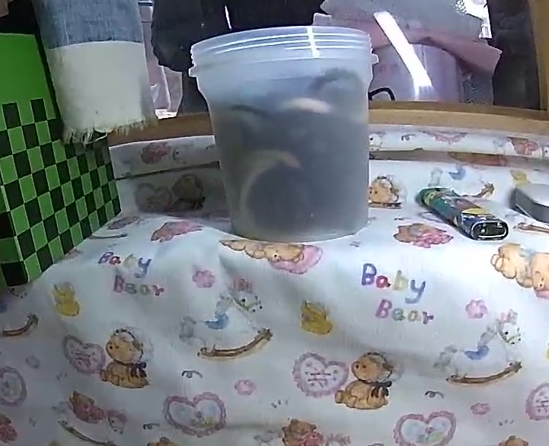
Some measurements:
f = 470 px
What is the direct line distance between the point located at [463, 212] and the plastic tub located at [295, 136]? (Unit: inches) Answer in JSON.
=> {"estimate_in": 3.8}
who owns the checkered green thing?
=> can't tell from the photo
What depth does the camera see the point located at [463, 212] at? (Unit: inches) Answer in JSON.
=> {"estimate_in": 9.3}
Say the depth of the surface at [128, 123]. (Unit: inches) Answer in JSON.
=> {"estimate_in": 10.1}
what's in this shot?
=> A translucent plastic tub with dark contents sits on a white cloth printed with teddy bears and rocking horses, with a green checkered object to the left and a small colorful item to the right.
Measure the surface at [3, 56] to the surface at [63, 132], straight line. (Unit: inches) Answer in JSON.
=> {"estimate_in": 2.4}
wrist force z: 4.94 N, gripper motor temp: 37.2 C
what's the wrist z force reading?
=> 4.94 N
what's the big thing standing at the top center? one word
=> Bucket
